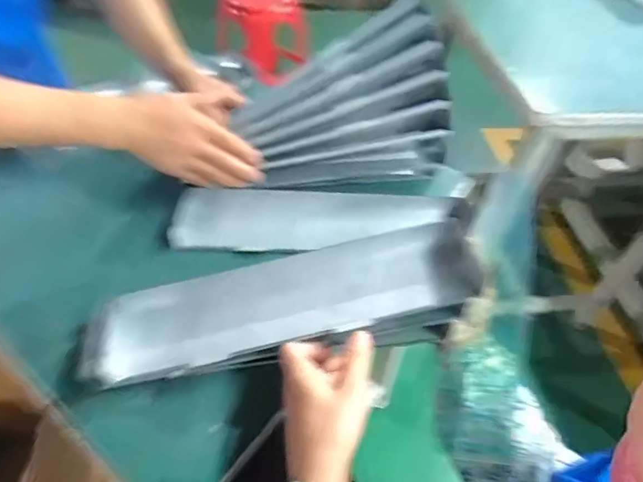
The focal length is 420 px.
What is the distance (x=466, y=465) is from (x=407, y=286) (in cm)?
17.7

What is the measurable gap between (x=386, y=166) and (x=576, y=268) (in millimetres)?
1298

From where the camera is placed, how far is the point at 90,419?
35.1 cm

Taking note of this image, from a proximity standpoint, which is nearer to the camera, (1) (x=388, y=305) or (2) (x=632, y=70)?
(1) (x=388, y=305)

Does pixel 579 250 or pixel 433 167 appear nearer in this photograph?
pixel 433 167

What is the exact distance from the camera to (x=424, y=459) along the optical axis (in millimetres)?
1089

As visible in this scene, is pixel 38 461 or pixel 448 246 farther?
pixel 38 461

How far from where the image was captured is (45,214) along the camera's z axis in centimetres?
49.5

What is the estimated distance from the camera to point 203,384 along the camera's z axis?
369 millimetres

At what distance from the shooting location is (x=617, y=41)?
2.968 ft

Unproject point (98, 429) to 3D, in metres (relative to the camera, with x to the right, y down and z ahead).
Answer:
(-0.179, 0.151, 0.348)

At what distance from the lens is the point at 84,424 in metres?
0.35

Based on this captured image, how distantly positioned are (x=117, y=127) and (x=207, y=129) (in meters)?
0.08

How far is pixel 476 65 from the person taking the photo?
105.8 centimetres

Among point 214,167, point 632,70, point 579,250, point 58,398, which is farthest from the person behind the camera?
point 579,250

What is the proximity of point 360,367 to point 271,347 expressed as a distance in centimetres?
8.9

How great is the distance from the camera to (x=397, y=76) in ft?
1.61

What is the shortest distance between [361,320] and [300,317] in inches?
2.17

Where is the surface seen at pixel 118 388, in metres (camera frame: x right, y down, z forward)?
(-0.169, 0.123, 0.363)

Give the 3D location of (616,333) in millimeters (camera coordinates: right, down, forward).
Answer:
(881, 276, 1234)

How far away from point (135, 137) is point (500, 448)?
44.8 cm

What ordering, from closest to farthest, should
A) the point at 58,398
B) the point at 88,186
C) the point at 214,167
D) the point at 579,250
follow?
the point at 58,398, the point at 214,167, the point at 88,186, the point at 579,250

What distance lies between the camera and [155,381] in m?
0.37
